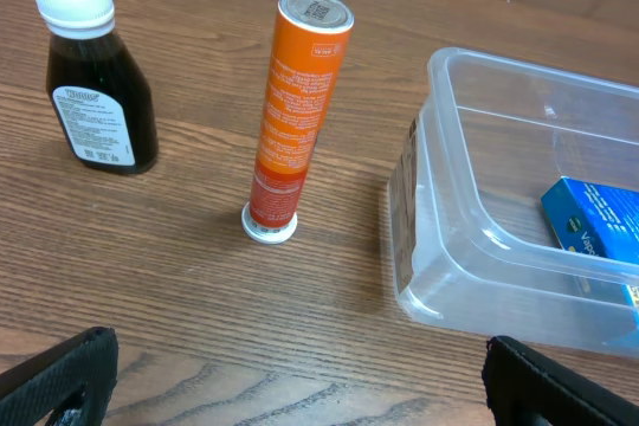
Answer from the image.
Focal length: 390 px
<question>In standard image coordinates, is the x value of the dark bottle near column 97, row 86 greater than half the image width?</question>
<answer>no</answer>
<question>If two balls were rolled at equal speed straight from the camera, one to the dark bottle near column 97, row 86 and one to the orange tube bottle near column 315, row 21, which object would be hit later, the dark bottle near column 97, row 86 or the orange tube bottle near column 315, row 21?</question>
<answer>the dark bottle</answer>
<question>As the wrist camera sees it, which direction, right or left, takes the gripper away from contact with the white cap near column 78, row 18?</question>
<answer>right</answer>
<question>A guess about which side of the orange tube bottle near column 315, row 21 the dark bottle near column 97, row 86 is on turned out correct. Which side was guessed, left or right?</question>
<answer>left</answer>
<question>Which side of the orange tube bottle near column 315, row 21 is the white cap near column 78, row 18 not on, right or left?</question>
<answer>right</answer>
